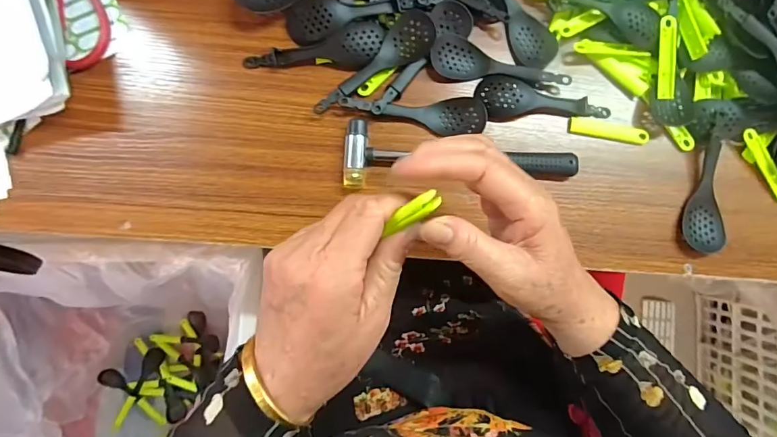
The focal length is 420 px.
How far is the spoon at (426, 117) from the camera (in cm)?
38.2
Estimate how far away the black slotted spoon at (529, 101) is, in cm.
39.4
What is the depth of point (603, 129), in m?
0.401
